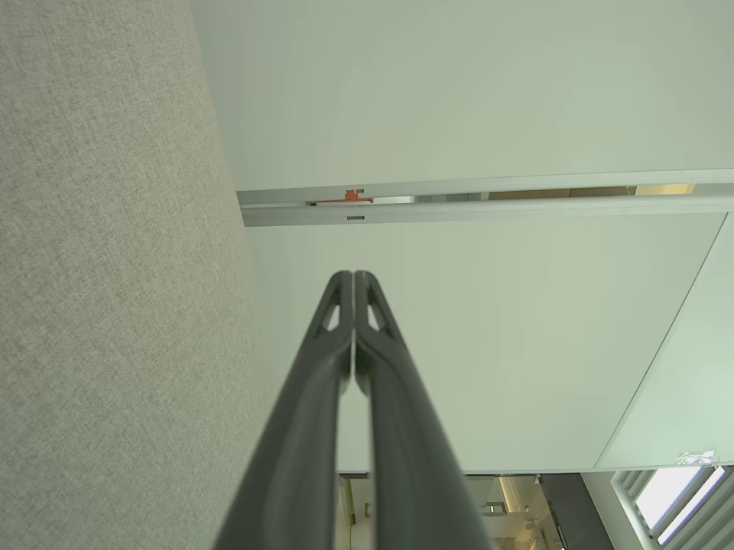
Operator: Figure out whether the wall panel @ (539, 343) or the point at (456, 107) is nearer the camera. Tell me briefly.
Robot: The point at (456, 107), I think.
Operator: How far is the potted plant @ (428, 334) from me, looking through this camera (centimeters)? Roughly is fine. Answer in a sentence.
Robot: This image doesn't seem to have a potted plant in it.
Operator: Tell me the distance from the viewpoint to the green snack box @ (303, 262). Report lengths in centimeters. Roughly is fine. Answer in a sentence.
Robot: This image doesn't seem to have a green snack box in it.
